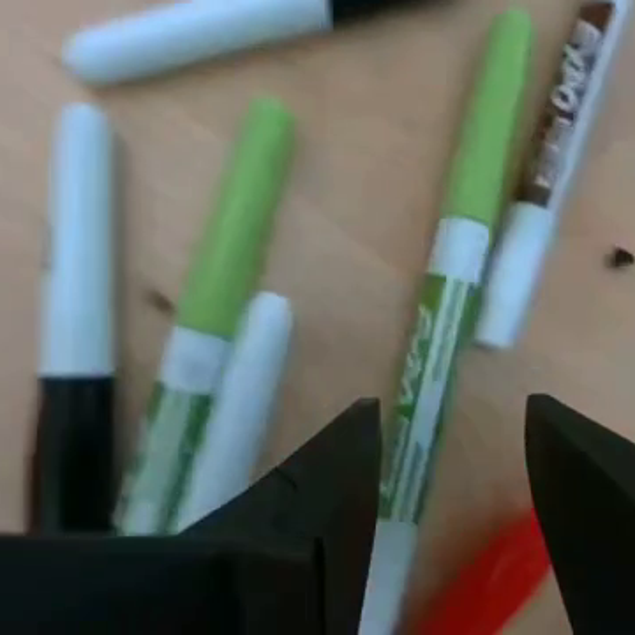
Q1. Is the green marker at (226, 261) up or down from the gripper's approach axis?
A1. up

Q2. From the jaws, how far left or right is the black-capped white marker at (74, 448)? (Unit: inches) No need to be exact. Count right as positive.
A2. -3

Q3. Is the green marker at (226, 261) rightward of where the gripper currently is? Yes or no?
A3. no

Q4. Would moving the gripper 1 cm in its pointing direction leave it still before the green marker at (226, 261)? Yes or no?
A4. yes

